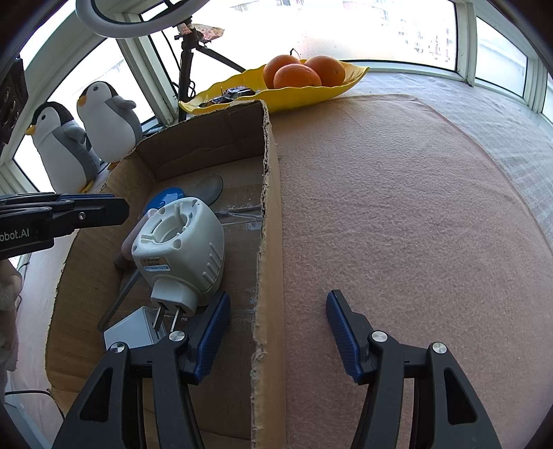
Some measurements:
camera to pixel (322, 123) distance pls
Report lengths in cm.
23.6 centimeters

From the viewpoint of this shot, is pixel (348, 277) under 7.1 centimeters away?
No

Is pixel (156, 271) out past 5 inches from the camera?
No

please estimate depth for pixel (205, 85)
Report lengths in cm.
38.4 centimeters

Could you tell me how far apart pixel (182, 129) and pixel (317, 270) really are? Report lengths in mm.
188 millimeters

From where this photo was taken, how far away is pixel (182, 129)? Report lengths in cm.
18.6 centimeters

